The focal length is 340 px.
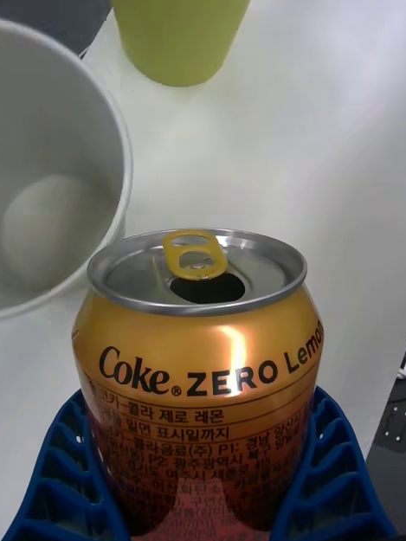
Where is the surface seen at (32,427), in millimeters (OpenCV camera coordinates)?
(-213, 196, 419)

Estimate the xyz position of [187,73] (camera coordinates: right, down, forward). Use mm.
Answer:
(-21, -269, 462)

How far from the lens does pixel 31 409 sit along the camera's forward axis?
42.2cm

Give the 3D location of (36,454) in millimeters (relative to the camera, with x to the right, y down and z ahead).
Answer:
(-207, 230, 418)

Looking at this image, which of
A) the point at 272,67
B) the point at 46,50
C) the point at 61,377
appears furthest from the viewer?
the point at 272,67

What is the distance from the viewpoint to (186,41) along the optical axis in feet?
1.286

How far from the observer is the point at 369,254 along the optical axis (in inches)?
20.17

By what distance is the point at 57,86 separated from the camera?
0.914ft

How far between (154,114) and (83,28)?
165 millimetres

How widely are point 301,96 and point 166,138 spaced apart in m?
0.224

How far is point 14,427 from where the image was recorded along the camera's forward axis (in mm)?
417

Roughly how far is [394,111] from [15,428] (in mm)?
719

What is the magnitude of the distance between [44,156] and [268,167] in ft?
1.000

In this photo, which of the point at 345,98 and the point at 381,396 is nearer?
the point at 381,396

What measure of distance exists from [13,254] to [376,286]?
1.681 feet

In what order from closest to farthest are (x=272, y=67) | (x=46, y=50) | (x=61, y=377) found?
(x=46, y=50) < (x=61, y=377) < (x=272, y=67)

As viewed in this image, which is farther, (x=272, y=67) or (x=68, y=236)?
(x=272, y=67)

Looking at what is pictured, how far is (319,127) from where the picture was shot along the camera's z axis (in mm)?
524

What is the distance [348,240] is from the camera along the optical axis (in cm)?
51.0

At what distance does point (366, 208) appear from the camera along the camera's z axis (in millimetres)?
520

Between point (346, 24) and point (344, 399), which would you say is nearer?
point (344, 399)

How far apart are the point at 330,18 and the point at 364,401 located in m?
0.601

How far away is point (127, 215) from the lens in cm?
46.5
